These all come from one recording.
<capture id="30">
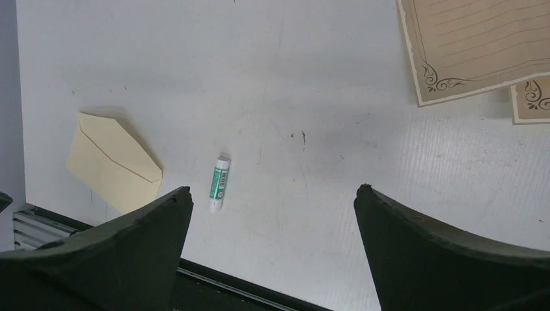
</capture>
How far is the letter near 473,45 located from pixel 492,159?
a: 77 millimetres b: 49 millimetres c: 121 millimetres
c
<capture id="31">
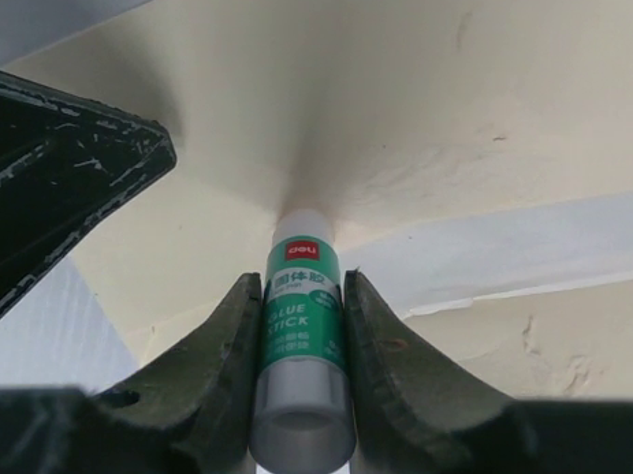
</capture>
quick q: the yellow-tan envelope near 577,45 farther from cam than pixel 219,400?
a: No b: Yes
b
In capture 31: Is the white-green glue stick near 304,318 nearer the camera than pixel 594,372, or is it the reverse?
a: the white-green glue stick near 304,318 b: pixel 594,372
a
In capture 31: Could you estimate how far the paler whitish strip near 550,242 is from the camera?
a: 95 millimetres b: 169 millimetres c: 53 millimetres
b
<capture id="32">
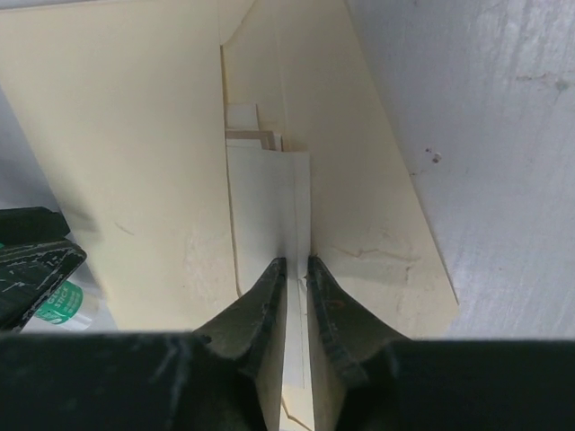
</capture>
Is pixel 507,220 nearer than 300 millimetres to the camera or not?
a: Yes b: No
a
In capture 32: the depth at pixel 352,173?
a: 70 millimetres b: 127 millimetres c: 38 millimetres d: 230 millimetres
b
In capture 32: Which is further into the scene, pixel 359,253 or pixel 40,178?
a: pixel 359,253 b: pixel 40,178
b
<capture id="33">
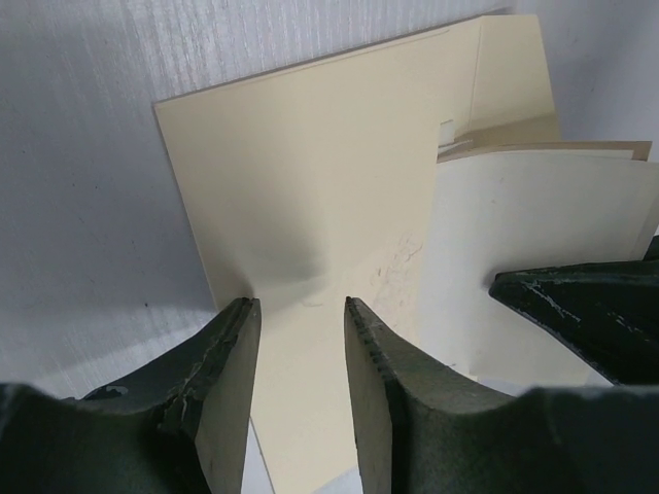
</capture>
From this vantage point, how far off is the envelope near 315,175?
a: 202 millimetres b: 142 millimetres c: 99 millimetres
b
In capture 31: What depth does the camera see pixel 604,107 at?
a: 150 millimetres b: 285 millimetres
a
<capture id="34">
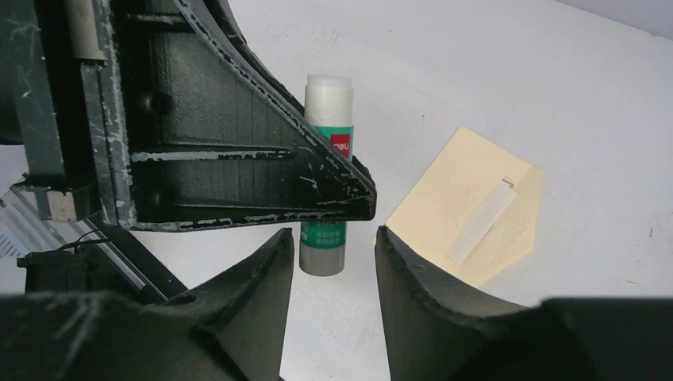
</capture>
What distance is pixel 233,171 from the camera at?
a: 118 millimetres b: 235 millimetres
a
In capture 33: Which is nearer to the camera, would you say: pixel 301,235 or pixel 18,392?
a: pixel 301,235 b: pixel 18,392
b
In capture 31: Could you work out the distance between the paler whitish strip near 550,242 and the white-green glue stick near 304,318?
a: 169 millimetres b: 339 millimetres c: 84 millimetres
c
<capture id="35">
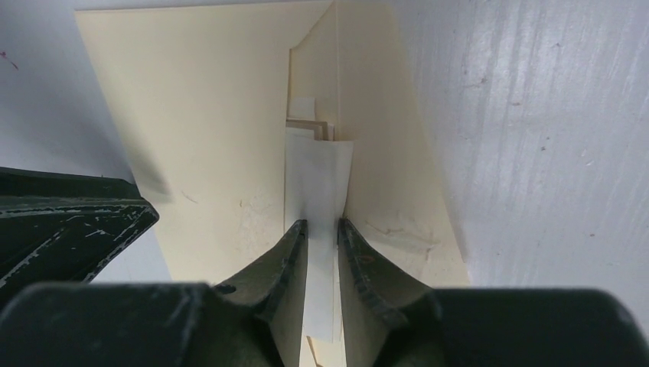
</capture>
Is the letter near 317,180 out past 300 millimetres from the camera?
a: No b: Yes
a
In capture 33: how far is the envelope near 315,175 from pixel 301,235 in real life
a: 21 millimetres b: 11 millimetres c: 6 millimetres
a
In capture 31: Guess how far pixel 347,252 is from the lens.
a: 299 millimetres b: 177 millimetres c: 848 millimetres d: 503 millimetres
b
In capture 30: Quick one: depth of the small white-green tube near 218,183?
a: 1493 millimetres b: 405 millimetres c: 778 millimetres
b
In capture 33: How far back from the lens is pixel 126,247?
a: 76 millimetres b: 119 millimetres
b
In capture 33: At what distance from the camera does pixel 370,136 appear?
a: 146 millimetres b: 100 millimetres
a
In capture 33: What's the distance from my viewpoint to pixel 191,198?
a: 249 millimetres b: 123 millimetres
b
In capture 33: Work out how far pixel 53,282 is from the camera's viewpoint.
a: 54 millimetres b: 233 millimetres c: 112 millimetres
c
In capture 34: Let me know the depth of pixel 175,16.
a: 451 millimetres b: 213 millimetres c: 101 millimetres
c
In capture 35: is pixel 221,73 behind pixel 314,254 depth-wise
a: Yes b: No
b
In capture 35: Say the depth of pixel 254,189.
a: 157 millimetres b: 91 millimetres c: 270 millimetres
a
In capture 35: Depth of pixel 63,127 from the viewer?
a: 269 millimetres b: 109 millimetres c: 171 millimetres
c
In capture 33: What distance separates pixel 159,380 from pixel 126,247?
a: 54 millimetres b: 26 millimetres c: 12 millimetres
a
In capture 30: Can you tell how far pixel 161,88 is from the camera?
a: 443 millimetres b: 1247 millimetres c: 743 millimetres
a
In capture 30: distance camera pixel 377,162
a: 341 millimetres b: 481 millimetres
a
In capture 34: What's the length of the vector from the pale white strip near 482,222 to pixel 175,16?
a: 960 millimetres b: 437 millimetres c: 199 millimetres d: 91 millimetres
b
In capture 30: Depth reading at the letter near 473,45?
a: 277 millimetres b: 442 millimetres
a
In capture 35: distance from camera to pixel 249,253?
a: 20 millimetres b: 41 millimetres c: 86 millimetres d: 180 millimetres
d
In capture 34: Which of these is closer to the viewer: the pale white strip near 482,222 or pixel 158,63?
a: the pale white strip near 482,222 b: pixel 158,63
b
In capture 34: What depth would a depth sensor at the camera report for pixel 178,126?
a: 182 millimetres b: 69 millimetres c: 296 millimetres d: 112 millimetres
d
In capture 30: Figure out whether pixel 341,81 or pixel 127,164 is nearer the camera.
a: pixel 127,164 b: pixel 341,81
b
